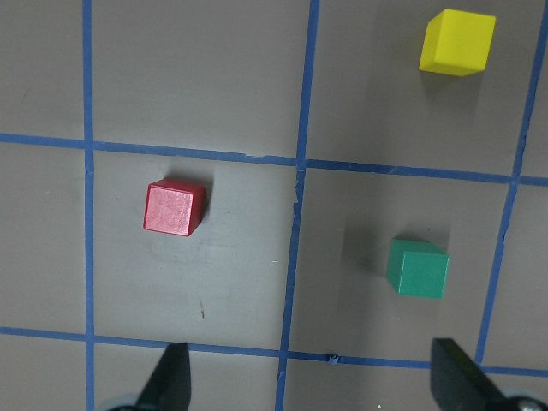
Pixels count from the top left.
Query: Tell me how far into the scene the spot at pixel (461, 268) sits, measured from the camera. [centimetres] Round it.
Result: 47 cm.
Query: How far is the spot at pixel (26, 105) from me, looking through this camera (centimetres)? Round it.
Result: That's 44 cm.
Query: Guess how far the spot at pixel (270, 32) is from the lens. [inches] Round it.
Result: Roughly 16 in.
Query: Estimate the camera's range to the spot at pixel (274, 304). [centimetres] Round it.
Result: Maybe 48 cm.
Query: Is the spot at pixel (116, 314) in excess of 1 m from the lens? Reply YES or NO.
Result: NO.
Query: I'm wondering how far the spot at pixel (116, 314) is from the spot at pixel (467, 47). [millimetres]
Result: Approximately 481 mm.
